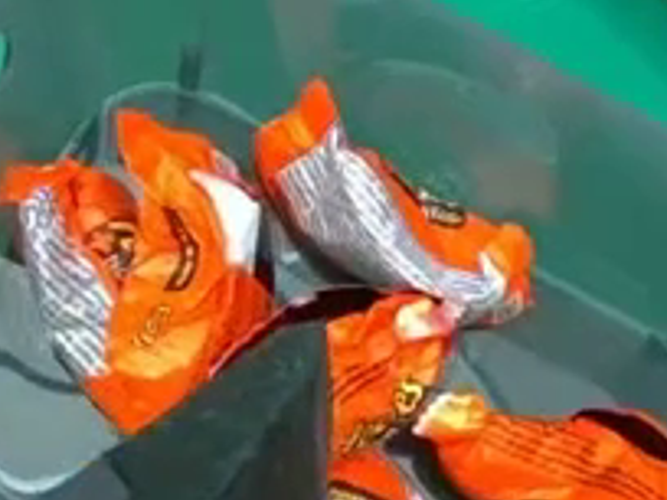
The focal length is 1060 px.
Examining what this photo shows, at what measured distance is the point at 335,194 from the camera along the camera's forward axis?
24.2cm

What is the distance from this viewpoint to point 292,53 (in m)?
0.232

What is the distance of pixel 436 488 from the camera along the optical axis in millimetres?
247

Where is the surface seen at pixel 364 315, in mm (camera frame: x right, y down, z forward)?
(7, 14, 237)

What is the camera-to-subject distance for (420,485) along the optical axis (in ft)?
0.810

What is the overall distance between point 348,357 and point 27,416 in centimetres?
7.4

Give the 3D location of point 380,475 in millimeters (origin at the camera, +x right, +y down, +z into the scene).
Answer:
(11, 49, 235)

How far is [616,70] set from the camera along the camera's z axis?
0.978 feet

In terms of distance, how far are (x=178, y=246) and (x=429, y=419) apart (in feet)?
0.216

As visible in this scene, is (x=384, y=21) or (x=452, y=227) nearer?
(x=384, y=21)

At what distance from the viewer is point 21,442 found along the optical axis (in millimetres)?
244

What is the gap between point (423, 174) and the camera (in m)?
0.251

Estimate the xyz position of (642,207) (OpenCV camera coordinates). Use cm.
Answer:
(6.6, -0.9, 22.3)

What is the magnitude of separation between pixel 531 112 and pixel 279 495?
0.451 ft

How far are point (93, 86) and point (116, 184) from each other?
0.075ft

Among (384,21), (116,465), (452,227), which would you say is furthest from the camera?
(452,227)

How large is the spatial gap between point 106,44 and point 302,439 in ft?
0.508

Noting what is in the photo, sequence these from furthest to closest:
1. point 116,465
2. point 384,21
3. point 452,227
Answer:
point 452,227 > point 384,21 > point 116,465

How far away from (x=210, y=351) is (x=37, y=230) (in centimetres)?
4.8

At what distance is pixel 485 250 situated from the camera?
0.250m

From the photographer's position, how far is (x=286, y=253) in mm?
259

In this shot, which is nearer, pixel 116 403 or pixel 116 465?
pixel 116 465
